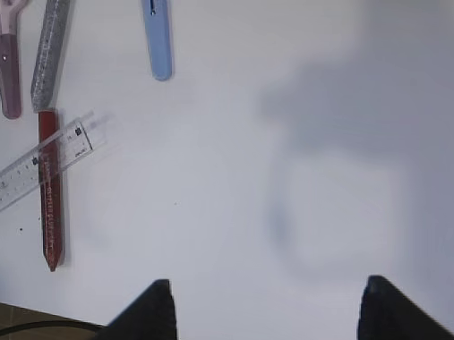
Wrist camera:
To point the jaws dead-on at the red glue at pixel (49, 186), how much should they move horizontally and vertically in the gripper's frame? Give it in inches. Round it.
7 inches to the left and 3 inches down
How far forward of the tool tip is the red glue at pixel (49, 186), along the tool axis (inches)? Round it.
9 inches
